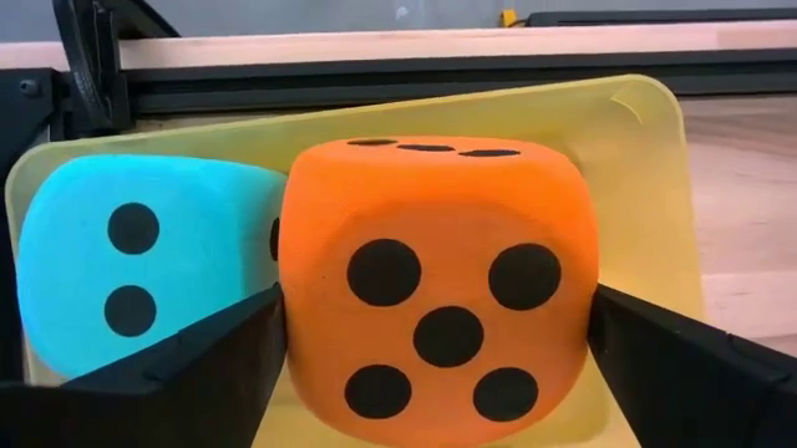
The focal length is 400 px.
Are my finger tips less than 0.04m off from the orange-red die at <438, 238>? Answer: Yes.
